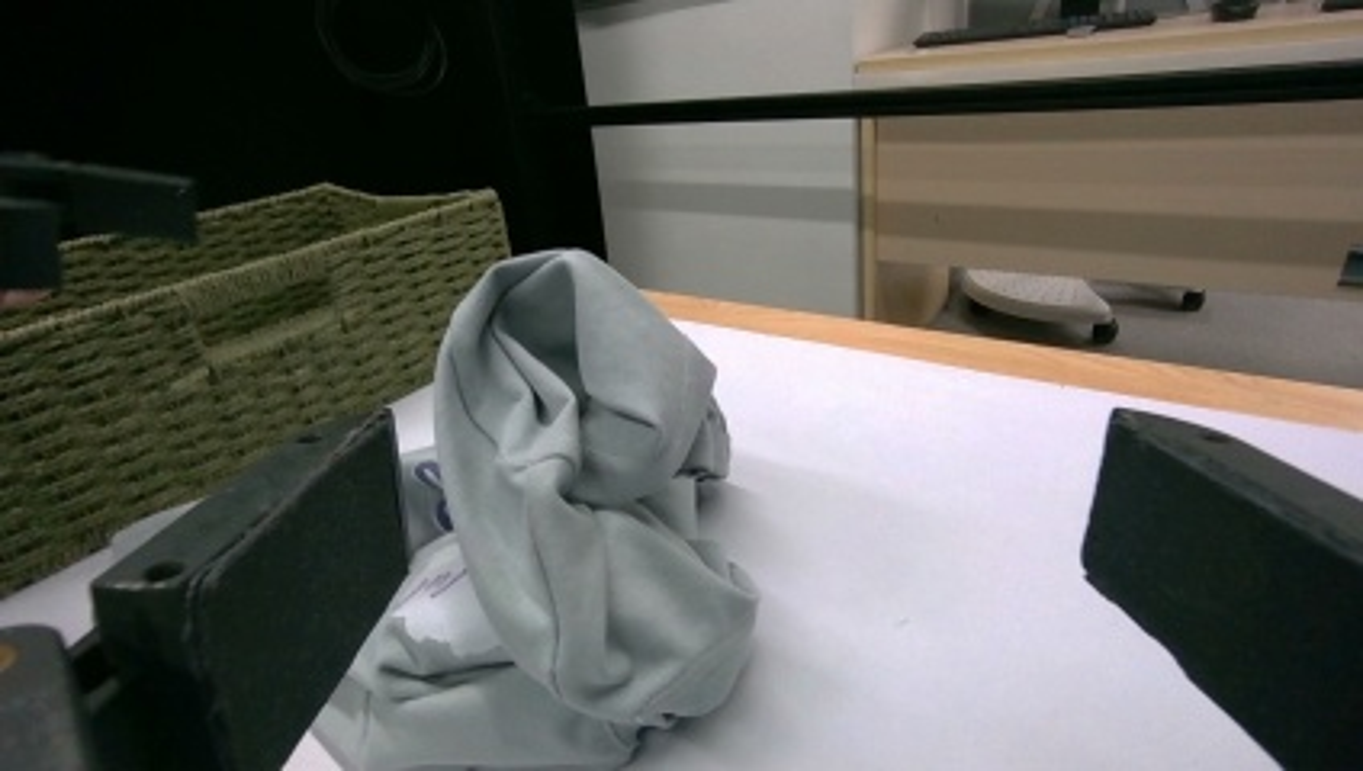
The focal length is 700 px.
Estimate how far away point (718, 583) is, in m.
0.215
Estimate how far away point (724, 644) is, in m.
0.213
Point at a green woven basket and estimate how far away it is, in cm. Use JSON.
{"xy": [188, 377], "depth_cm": 39.0}
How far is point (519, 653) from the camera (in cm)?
18.8
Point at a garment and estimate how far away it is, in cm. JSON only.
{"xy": [560, 637], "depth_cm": 18.6}
